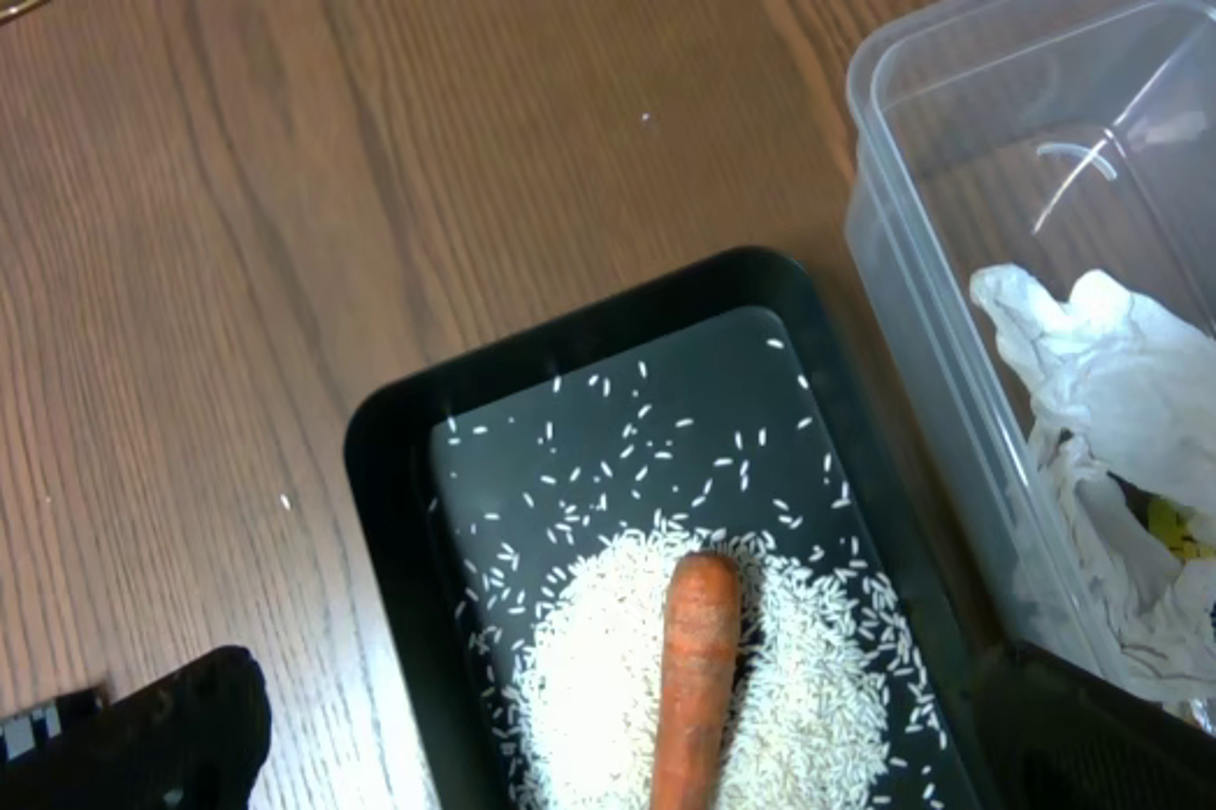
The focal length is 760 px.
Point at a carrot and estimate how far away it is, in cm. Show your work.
Location: (704, 606)
Edge pixels: (661, 692), (728, 697)
Size in pixels = √((728 − 661)² + (697 − 692)²) = 67 px
Actual size ≈ 2.4 cm
Depth = focal length × actual size ÷ size in pixels = 760 × 2.4 ÷ 67 = 27.2 cm
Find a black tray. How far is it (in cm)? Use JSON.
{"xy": [683, 337], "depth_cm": 31.1}
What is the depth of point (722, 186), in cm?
32.1
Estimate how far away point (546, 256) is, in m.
0.329
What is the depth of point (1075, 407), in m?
0.254
